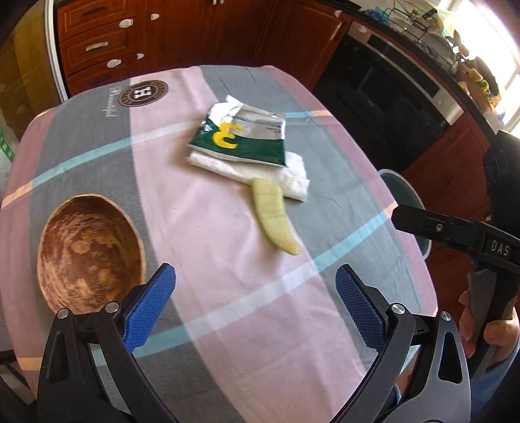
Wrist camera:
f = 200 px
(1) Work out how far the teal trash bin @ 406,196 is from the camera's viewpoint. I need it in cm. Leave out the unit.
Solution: 42.5
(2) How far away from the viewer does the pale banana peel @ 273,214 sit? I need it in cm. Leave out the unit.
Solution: 19.6
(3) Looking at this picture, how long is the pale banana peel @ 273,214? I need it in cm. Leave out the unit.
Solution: 7.7
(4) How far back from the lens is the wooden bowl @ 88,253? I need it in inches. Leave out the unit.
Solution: 5.0
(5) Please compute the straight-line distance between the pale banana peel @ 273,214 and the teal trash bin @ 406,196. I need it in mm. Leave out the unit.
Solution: 457
